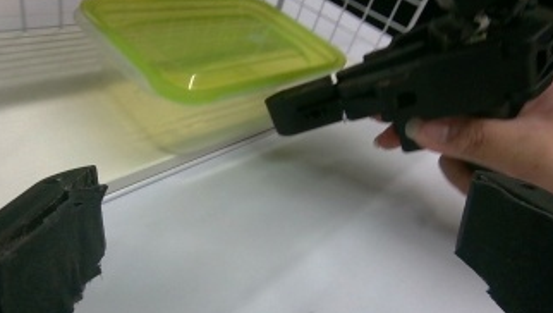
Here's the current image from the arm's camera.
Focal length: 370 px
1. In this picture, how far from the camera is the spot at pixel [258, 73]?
21.7 cm
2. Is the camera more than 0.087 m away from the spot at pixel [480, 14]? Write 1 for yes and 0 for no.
1
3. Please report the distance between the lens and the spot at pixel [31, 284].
5.9 cm
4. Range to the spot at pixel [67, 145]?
19.1 cm
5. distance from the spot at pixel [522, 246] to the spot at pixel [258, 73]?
16.5 cm
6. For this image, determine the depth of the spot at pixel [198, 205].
20.9 cm
